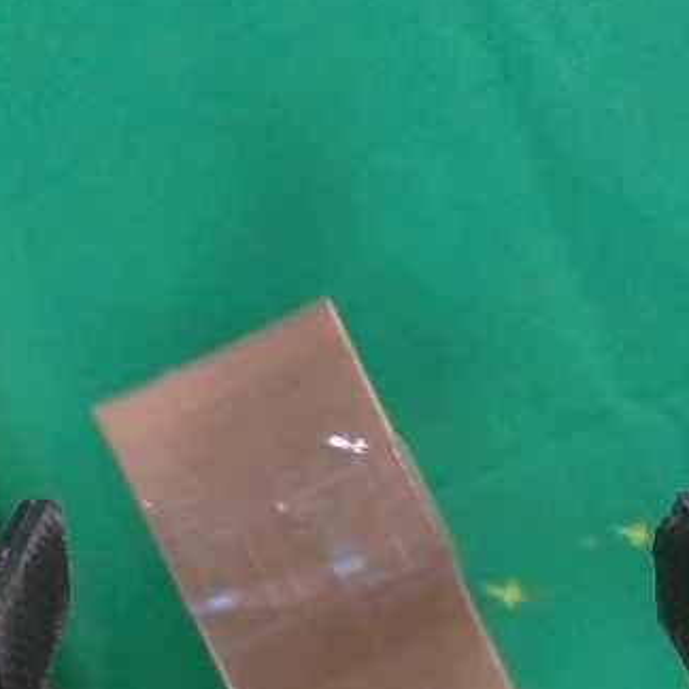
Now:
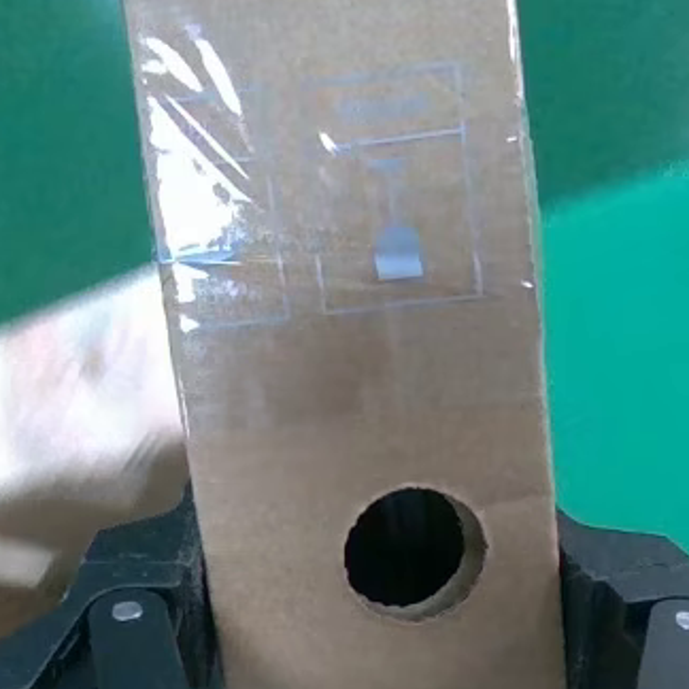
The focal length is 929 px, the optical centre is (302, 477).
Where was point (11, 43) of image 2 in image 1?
out of view
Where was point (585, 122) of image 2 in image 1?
out of view
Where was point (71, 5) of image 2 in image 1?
out of view
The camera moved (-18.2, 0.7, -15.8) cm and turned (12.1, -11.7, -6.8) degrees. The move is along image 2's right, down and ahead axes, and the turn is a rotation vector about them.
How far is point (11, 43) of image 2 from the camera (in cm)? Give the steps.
Same point in image 1: out of view, so can't triangulate
Depth ≈ 66.5 cm
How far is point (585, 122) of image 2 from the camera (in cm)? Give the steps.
Same point in image 1: out of view, so can't triangulate
Depth ≈ 59.7 cm
